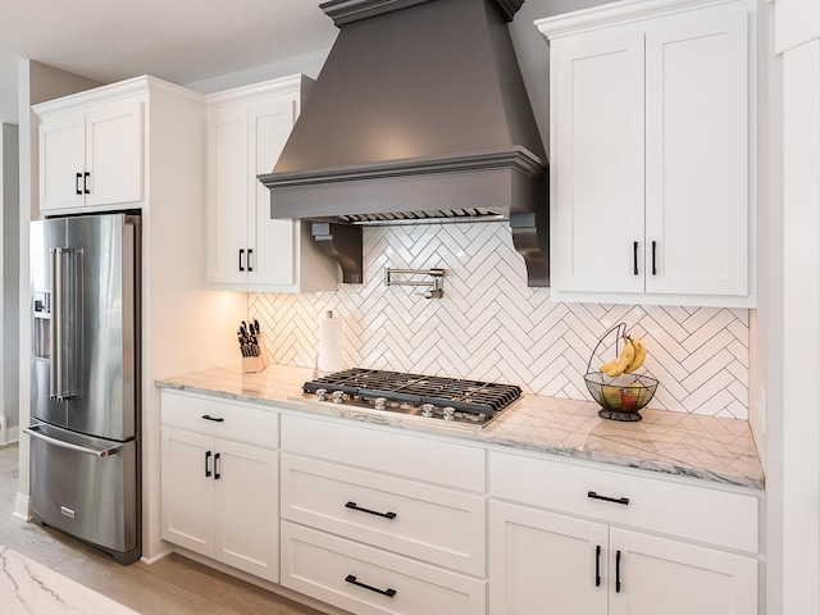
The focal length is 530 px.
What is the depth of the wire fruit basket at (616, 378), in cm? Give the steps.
Endpoints: (622, 322), (622, 421)
Actual span ~ 37.8 cm
Apparent span = 421 - 322 = 99 px
Depth = focal length * actual span / apparent span = 530 * 37.8 / 99 = 202.4 cm
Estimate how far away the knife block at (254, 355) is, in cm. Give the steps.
Endpoints: (254, 333), (256, 373)
Actual span ~ 22.0 cm
Apparent span = sqrt((256 - 254)**2 + (373 - 333)**2) = 40 px
Depth = focal length * actual span / apparent span = 530 * 22.0 / 40 = 291.5 cm
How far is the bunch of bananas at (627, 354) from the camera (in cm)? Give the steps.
Endpoints: (638, 339), (610, 377)
Actual span ~ 17.8 cm
Apparent span = sqrt((638 - 610)**2 + (377 - 339)**2) = 47 px
Depth = focal length * actual span / apparent span = 530 * 17.8 / 47 = 200.7 cm
